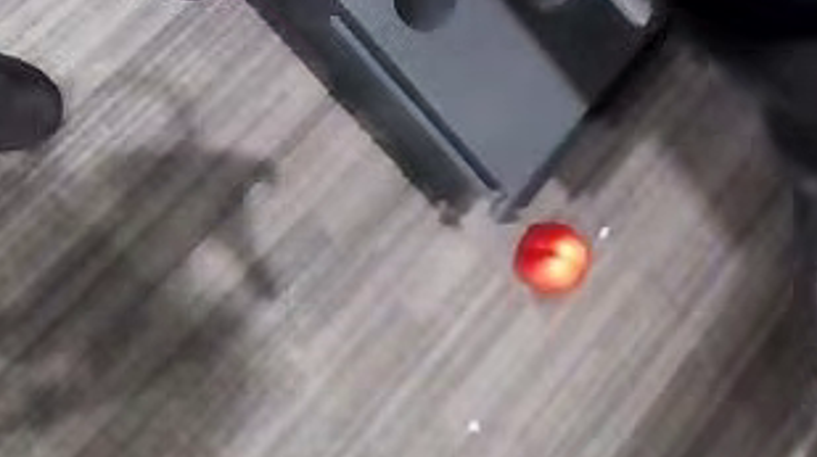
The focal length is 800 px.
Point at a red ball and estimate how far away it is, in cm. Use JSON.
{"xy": [551, 260], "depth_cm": 61.5}
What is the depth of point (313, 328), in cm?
60.9
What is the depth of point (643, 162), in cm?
70.7
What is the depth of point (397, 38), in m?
0.48
